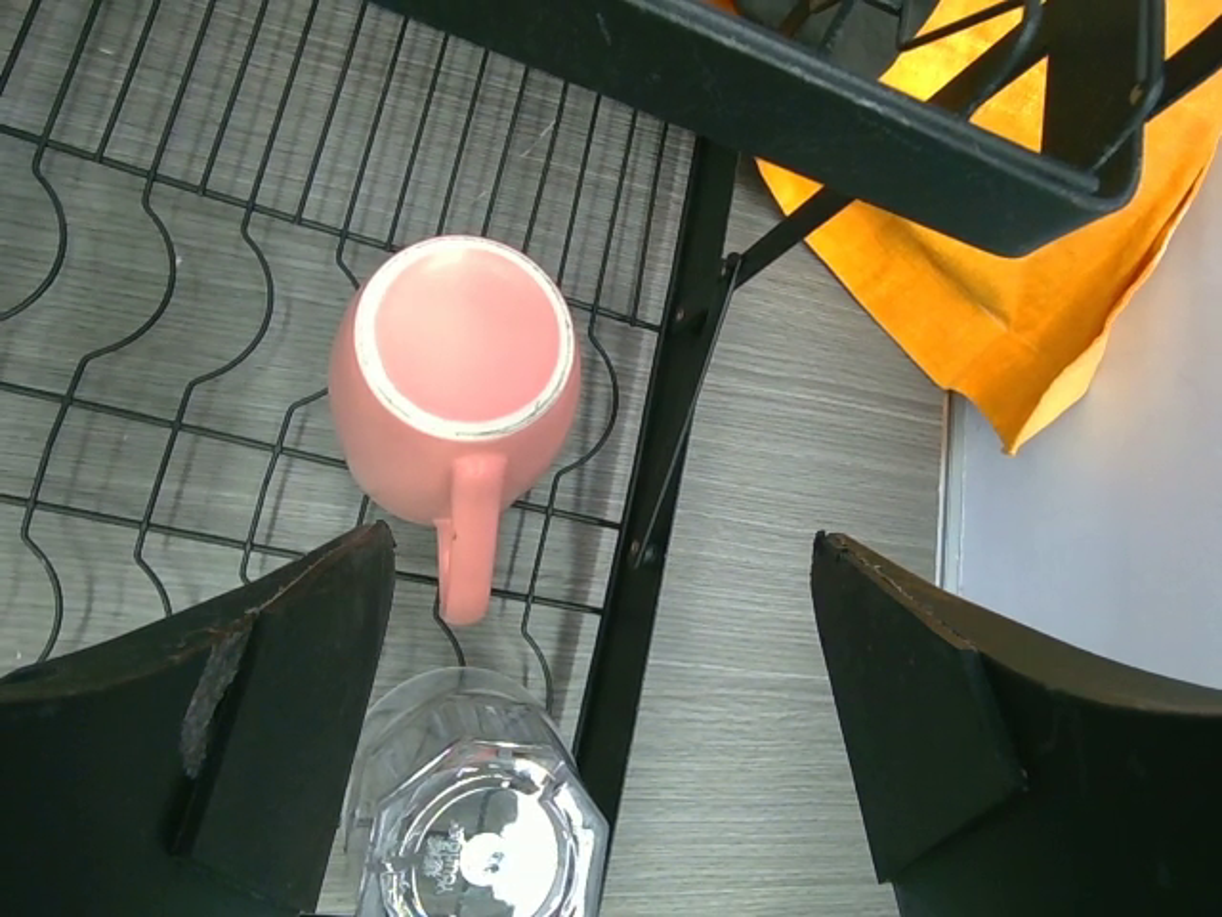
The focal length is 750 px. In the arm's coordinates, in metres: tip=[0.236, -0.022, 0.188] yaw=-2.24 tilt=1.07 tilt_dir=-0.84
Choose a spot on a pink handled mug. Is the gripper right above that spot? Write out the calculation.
Pink handled mug: pixel (455, 363)
Going straight down, the gripper lands at: (489, 568)
Gap right in the picture ~ -0.027 m
Gap up in the picture ~ 0.050 m
Picture right, in the arm's axes = (cos(yaw), sin(yaw)) = (cos(-2.24), sin(-2.24)) = (-0.620, -0.784)
Picture up, in the arm's axes = (-sin(yaw), cos(yaw)) = (0.784, -0.620)
Move = gap right * picture right + gap up * picture up = -0.027 * (-0.620, -0.784) + 0.050 * (0.784, -0.620) = (0.056, -0.010) m
New position = tip + move = (0.236, -0.022) + (0.056, -0.010) = (0.292, -0.032) m
Distance to move = sqrt(0.056**2 + (-0.010)**2) = 0.057 m
Lined up (within 0.02 m)? 0.057 >= 0.02, so no
